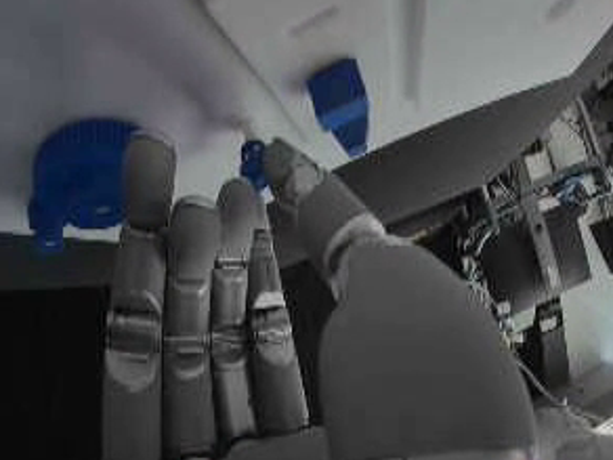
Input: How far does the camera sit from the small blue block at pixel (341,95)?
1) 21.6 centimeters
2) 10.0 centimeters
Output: 2)
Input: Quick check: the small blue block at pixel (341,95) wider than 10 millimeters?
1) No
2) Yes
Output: 2)
